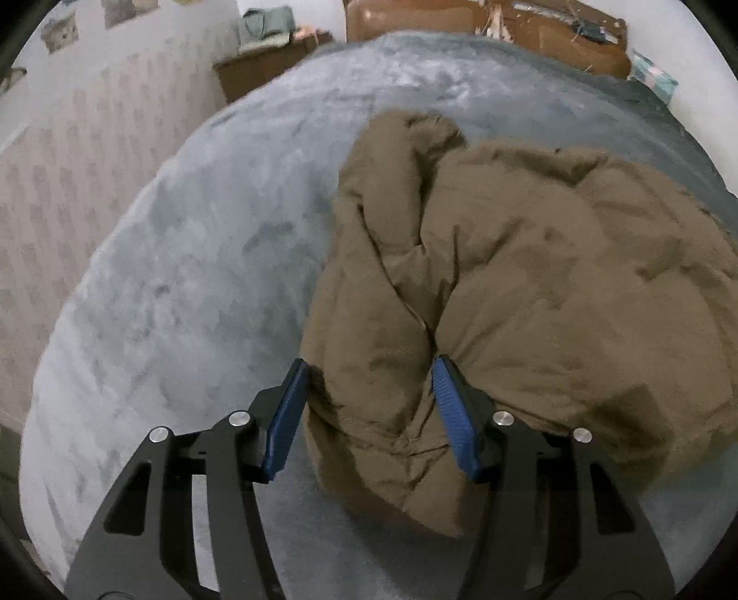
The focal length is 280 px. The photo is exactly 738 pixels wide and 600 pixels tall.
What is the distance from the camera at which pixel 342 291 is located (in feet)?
0.454

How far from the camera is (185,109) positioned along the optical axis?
108.1cm

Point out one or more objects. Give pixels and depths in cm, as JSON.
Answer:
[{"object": "brown padded jacket", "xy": [531, 286], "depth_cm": 11.3}]

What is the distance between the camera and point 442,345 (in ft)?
0.416

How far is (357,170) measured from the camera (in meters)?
0.171

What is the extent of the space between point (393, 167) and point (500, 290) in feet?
0.306

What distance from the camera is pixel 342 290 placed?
0.458ft

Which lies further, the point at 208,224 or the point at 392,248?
the point at 208,224

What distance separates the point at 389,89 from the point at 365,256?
0.474 metres

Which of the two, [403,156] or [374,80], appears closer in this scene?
[403,156]

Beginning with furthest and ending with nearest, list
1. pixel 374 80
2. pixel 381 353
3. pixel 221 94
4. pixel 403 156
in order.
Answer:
pixel 221 94, pixel 374 80, pixel 403 156, pixel 381 353

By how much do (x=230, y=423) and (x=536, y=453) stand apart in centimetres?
8.8

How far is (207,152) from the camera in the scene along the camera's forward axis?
1.128 feet

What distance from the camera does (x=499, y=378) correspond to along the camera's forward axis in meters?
0.104

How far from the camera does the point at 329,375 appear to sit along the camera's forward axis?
0.121 m

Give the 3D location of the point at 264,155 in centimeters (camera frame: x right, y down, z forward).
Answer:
(-12.3, -17.3, 30.1)

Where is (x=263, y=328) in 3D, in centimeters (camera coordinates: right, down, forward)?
(-6.5, 2.0, 17.2)

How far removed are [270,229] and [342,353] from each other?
0.147 meters
